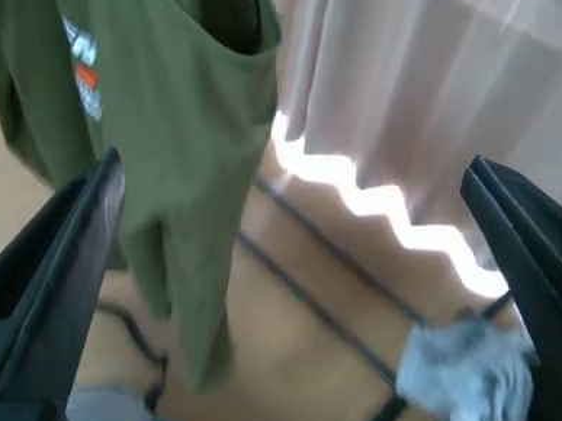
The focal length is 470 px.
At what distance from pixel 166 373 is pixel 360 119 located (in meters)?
0.714

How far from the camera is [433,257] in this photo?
1.184m

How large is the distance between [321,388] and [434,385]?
0.400 m

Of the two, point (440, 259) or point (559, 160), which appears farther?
point (440, 259)

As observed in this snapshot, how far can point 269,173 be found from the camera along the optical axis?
1.287 meters

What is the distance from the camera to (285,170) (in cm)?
129.0

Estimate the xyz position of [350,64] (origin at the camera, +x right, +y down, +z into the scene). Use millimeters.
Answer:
(150, -310, 998)

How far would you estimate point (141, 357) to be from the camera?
1.014 m

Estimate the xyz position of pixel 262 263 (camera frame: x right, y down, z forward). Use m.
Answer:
(-0.043, 0.127, 1.145)

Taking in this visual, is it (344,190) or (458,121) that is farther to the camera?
(344,190)

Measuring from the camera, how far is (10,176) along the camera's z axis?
4.098 ft

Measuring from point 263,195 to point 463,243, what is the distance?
1.683ft

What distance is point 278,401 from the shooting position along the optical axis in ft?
3.258

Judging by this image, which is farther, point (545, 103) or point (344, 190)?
point (344, 190)

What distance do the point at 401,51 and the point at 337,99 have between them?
0.792 feet

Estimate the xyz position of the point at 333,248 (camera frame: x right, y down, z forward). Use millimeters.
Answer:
(132, 95, 1183)

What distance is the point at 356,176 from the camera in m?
1.221

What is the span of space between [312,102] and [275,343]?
570mm

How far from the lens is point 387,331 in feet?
3.570

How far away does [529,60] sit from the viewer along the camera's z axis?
2.518 ft

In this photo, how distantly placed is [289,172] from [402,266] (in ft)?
1.257
